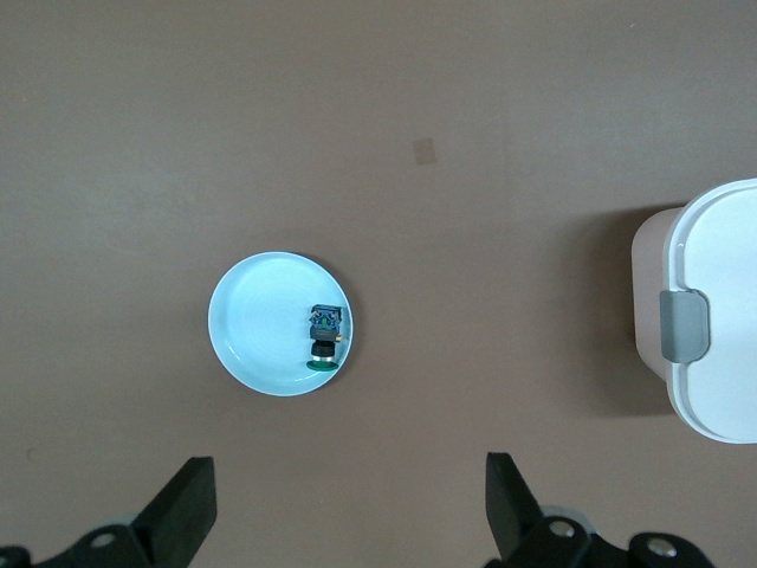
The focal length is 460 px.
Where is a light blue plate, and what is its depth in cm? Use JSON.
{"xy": [264, 298], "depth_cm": 58.4}
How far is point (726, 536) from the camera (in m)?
0.584
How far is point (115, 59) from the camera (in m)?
0.555
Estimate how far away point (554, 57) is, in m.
0.514
